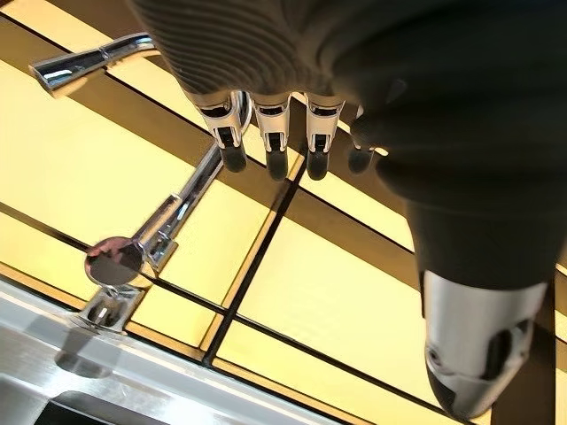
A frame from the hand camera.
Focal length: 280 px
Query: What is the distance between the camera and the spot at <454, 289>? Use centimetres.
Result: 6.4 centimetres
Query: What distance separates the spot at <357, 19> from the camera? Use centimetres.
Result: 4.7 centimetres
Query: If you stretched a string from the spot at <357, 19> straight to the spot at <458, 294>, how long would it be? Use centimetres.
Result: 6.0 centimetres
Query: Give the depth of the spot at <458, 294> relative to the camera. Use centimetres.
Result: 6.4 centimetres
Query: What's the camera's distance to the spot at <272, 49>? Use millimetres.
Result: 62 millimetres
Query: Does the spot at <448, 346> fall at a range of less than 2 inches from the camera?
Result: nope
